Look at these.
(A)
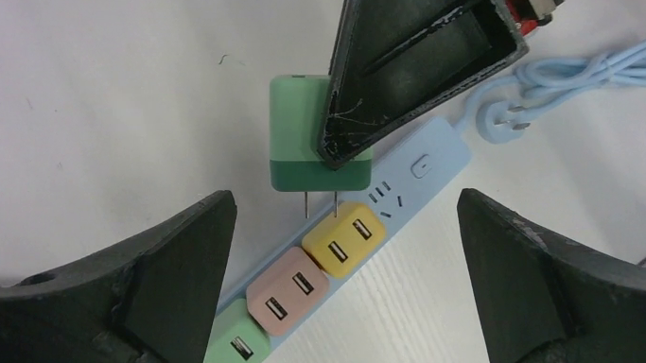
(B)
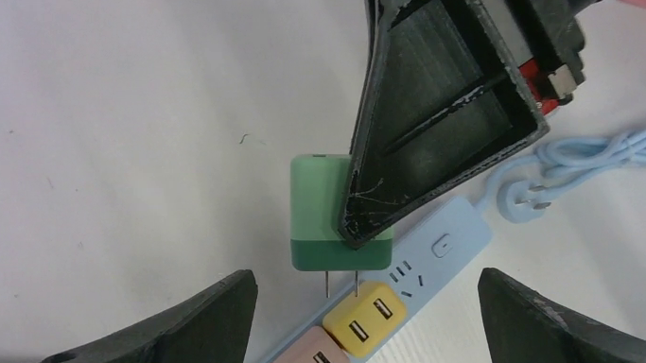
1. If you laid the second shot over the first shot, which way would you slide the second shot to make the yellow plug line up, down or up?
Up.
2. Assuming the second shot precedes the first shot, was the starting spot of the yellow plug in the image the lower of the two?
Yes.
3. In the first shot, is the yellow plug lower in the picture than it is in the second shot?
No.
